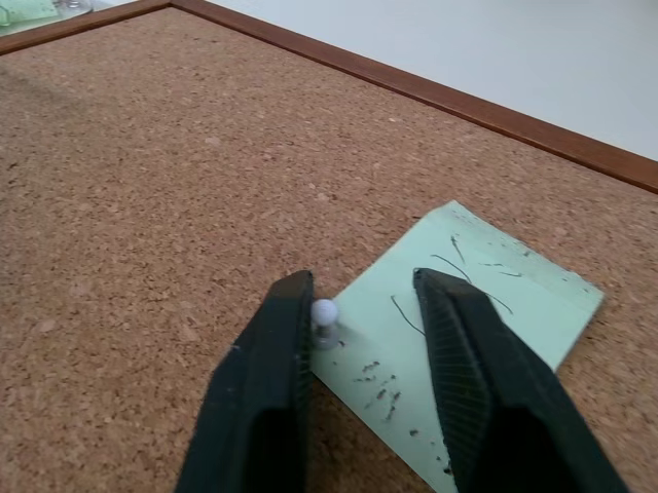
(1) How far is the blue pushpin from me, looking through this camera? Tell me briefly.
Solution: I can't see the blue pushpin here.
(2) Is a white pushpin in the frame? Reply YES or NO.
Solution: YES
